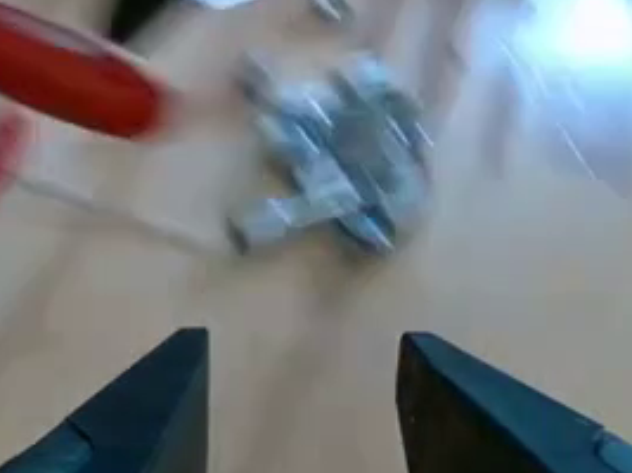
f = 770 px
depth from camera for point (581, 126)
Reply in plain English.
Point (581, 126) lies at roughly 399 mm from the camera.
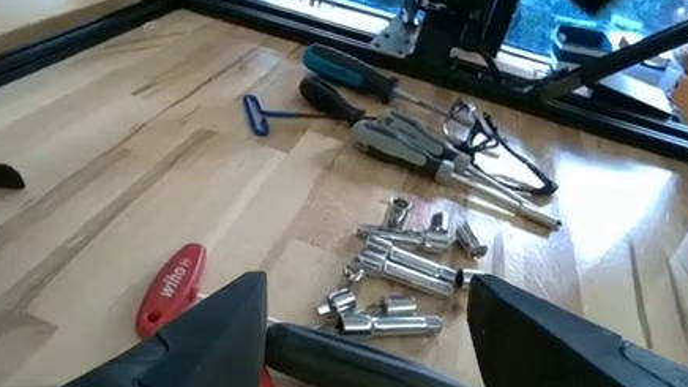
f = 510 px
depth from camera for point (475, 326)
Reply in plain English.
Point (475, 326) lies at roughly 103 mm from the camera.
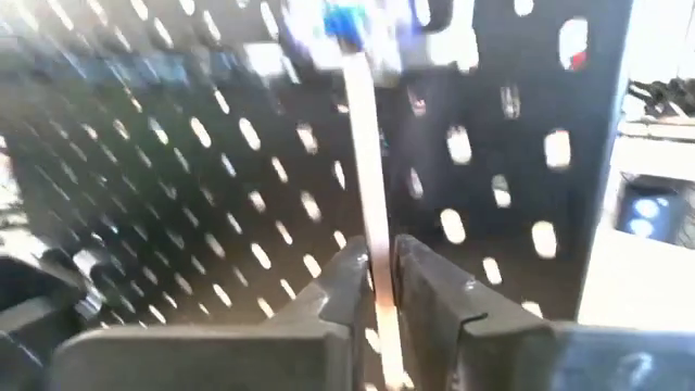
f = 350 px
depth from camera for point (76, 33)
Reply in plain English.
Point (76, 33) lies at roughly 143 mm from the camera.
